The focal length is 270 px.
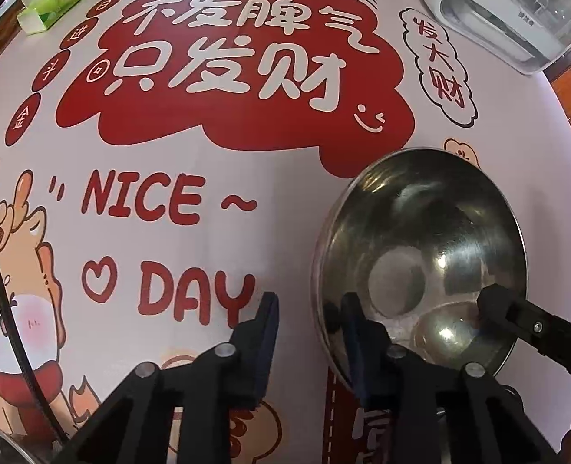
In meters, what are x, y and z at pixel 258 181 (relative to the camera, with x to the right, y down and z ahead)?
(-0.017, -0.031, 0.165)

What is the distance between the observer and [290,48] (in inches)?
7.73

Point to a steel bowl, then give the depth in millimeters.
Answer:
(420,244), 138 millimeters

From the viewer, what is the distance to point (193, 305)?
0.474 ft

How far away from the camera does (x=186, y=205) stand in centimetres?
15.7

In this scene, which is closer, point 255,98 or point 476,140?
point 255,98

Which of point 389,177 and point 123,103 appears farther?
point 123,103

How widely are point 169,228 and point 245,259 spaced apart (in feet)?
0.168

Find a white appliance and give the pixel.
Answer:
[516,5]

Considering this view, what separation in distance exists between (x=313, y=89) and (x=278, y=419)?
233 mm

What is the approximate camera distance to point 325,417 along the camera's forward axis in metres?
0.137

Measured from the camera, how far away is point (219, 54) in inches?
7.36

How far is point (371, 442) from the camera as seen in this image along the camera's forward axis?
134mm

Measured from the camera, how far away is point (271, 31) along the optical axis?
0.200 m

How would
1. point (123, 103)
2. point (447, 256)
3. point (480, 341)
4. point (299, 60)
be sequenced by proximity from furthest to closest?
point (299, 60) → point (123, 103) → point (447, 256) → point (480, 341)

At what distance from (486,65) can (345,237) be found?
0.371 m

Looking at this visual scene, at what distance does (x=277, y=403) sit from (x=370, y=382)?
0.097 metres

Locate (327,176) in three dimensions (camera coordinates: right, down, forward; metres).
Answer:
(0.027, -0.036, 0.171)

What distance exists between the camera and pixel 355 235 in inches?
5.09
